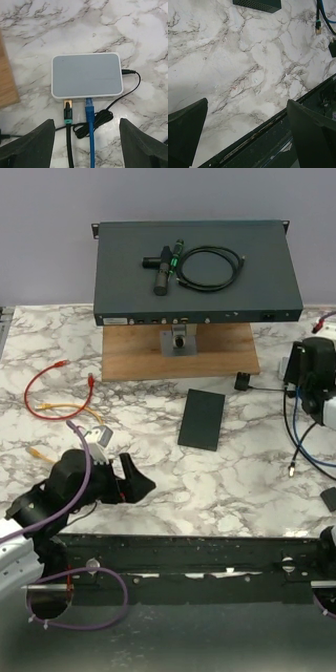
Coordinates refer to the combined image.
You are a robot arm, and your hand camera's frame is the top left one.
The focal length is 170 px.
Of the blue plug at (89,103) and the switch at (86,75), the one with less distance to the fingertips is the blue plug.
Only counting the approach direction, the green plug at (67,113) is forward of the fingertip plane by 2.5 inches.
The left/right gap between the gripper fingers and the green plug at (67,113) measures 1.2 inches left.
